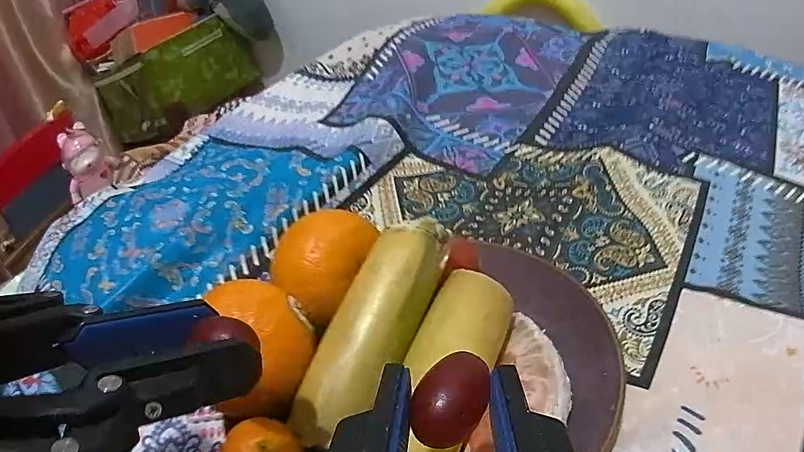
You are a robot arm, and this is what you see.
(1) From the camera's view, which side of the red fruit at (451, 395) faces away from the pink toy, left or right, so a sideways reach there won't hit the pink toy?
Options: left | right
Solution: right
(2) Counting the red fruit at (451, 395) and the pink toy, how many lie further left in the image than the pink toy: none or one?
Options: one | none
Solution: none
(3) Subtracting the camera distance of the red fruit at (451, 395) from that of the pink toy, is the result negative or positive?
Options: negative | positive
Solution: positive
